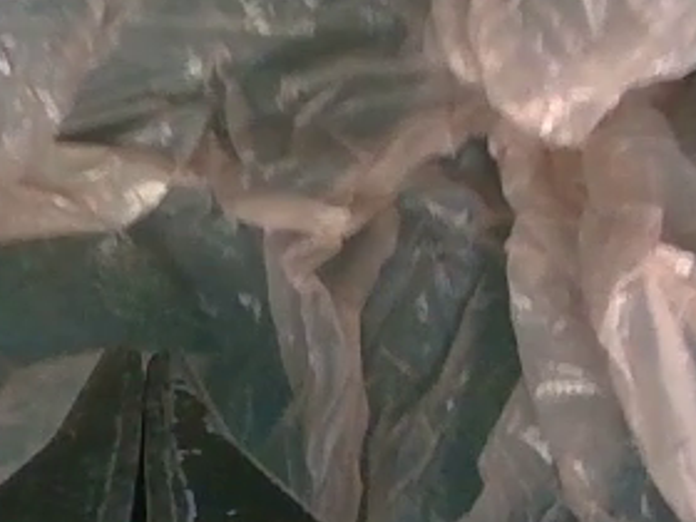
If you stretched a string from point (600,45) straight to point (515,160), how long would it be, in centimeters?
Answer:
about 4.9 centimeters
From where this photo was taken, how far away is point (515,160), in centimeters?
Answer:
about 20.3 centimeters
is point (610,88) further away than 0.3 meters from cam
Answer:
no
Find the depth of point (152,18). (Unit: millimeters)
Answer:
about 203 millimeters
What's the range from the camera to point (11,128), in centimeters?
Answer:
about 20.1 centimeters
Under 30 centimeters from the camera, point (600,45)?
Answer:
yes
